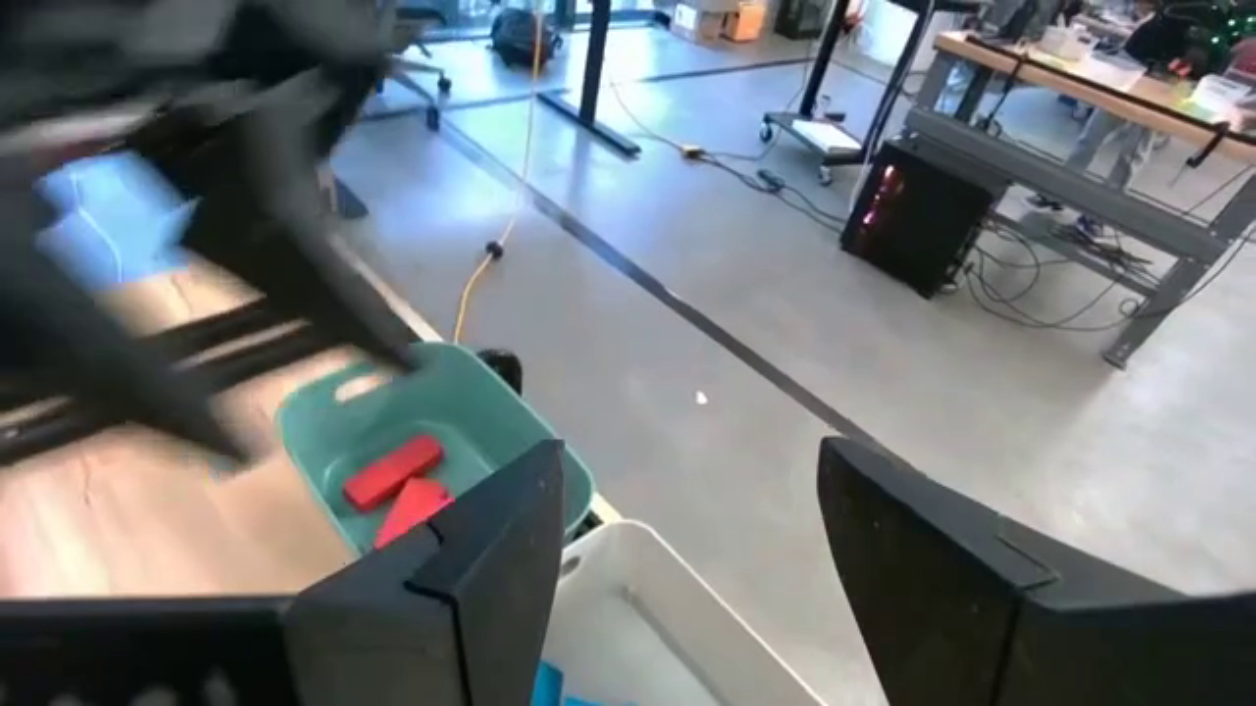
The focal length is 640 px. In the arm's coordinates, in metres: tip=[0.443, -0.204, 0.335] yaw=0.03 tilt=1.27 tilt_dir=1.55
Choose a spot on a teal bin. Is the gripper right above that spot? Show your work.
Teal bin: at (452, 403)
Where the gripper would land: below the picture
Error right in the picture ≈ -0.119 m
Error up in the picture ≈ 0.313 m
Picture right, in the arm's axes = (cos(yaw), sin(yaw)) = (cos(0.03), sin(0.03)) = (1.000, 0.030)
Picture up, in the arm's axes = (-sin(yaw), cos(yaw)) = (-0.030, 1.000)
Move = error right · picture right + error up · picture up = -0.119 · (1.000, 0.030) + 0.313 · (-0.030, 1.000) = (-0.128, 0.309) m
Target = tip + move = (0.443, -0.204) + (-0.128, 0.309) = (0.315, 0.105) m
Distance to move = √((-0.128)² + 0.309²) = 0.334 m
Lined up (within 0.02 m)? 0.334 ≥ 0.02, so no
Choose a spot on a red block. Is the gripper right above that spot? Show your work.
Red block: at (373, 487)
Where the gripper would land: below the picture
Error right in the picture ≈ -0.158 m
Error up in the picture ≈ 0.234 m
Picture right, in the arm's axes = (cos(yaw), sin(yaw)) = (cos(0.03), sin(0.03)) = (1.000, 0.030)
Picture up, in the arm's axes = (-sin(yaw), cos(yaw)) = (-0.030, 1.000)
Move = error right · picture right + error up · picture up = -0.158 · (1.000, 0.030) + 0.234 · (-0.030, 1.000) = (-0.165, 0.229) m
Target = tip + move = (0.443, -0.204) + (-0.165, 0.229) = (0.278, 0.025) m
Distance to move = √((-0.165)² + 0.229²) = 0.282 m
Lined up (within 0.02 m)? 0.282 ≥ 0.02, so no
